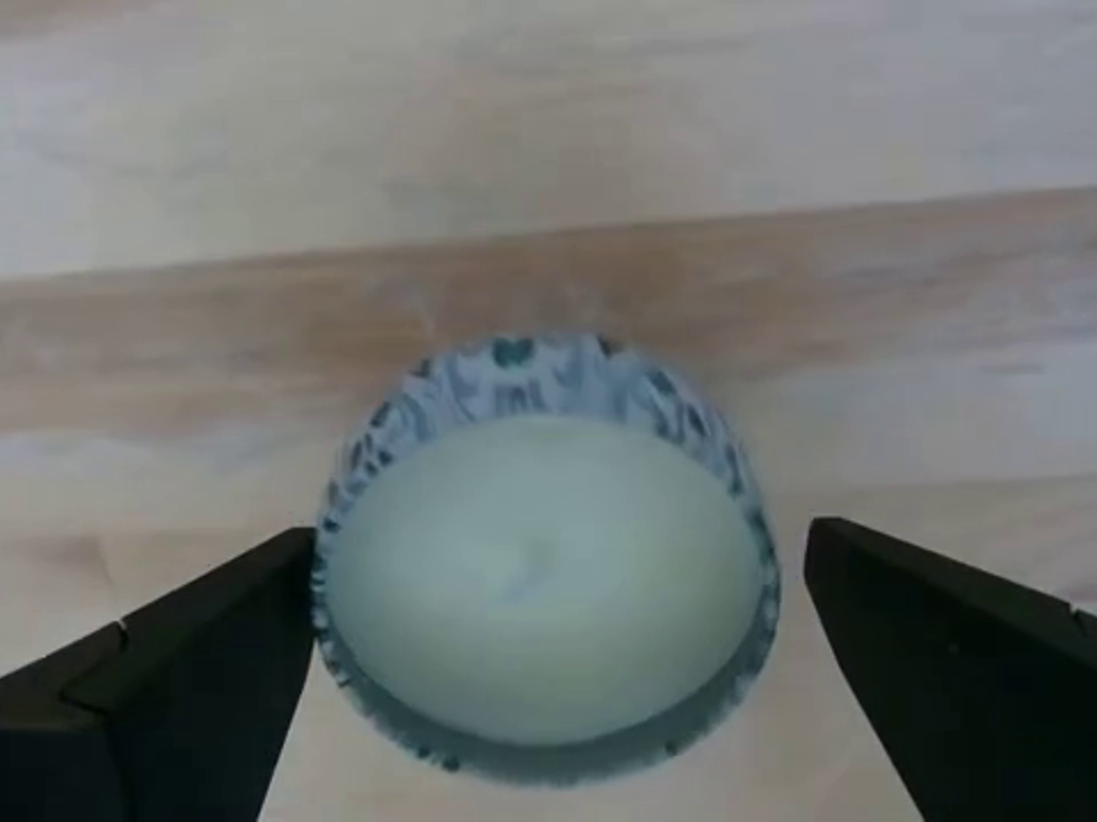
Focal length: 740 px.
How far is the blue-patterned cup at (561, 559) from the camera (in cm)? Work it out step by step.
Actual size ≈ 6.0 cm
Opposite edges: (316, 559), (775, 559)
Size in pixels = 775 - 316 = 459 px
Depth = focal length × actual size / size in pixels = 740 × 6.0 / 459 = 9.7 cm
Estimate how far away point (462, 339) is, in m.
0.119
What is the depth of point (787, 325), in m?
0.114
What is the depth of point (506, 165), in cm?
10.9
